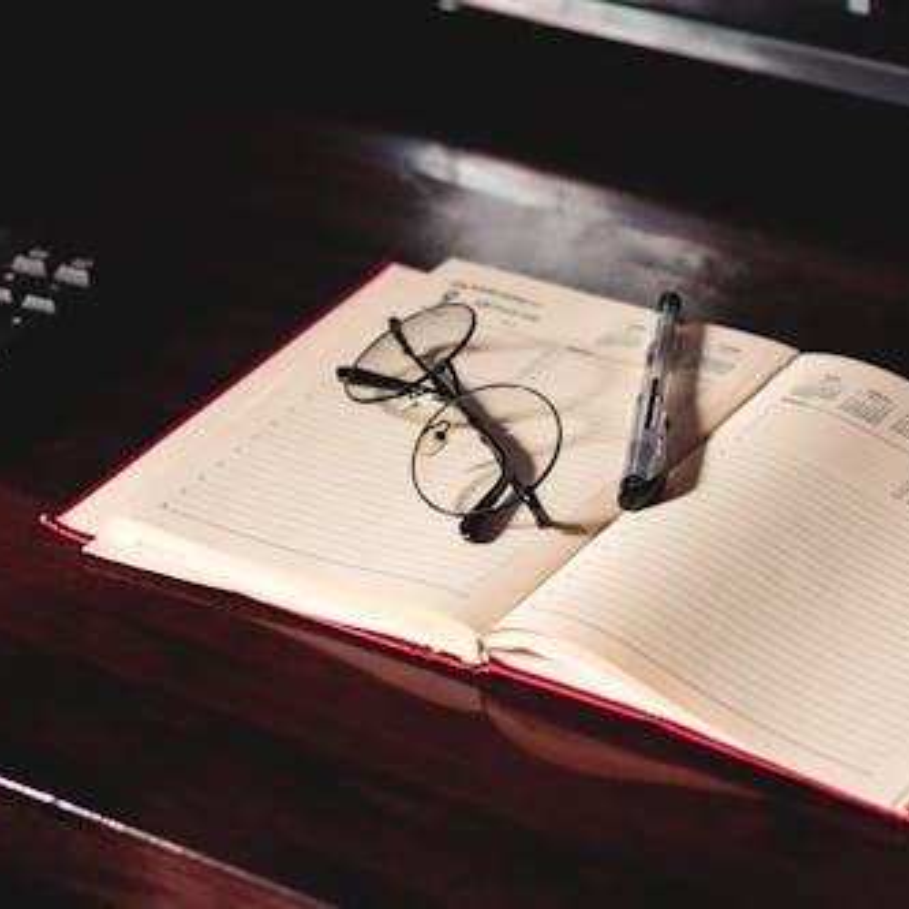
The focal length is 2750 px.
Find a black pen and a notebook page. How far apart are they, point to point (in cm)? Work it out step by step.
Black pen: pixel (651, 416), depth ≈ 95.1 cm
Notebook page: pixel (350, 468), depth ≈ 95.1 cm
Difference in the image plane ≈ 10.5 cm
Depth difference = 95.1 - 95.1 = 0.0 cm
Total distance = √(difference in the image plane² + depth difference²) = √(10.5² + 0.0²) = 10.5 cm
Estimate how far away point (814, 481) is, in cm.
92.4
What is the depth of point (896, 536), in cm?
90.9
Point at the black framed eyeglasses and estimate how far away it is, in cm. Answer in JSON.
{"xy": [465, 427], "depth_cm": 97.1}
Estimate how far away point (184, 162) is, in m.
1.197
